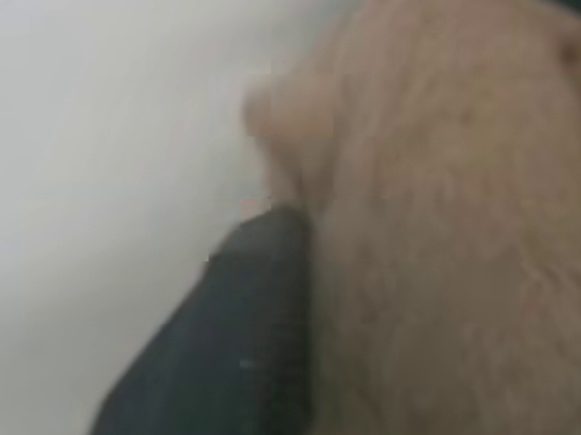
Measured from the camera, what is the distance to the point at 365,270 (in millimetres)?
80

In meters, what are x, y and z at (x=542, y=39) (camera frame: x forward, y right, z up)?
(0.085, 0.029, 0.020)

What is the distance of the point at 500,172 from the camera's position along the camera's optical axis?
0.08m

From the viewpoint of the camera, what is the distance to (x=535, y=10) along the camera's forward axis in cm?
8.9

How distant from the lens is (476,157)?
0.08 m

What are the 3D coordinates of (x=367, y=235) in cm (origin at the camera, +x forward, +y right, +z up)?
(8.0, 0.8, -0.2)

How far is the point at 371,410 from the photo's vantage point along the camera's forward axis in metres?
0.08

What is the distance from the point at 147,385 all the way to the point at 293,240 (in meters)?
0.02

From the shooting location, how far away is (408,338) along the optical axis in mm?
77

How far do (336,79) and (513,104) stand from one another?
0.069ft

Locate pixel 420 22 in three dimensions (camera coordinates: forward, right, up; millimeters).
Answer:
(85, 15, 22)

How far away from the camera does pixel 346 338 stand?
0.264 ft

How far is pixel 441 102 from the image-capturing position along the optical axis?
80mm

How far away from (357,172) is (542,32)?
0.03 metres

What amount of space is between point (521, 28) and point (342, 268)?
0.114 ft

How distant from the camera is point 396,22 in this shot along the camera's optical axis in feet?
0.28

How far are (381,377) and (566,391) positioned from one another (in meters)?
0.02

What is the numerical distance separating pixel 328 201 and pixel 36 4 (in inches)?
5.58
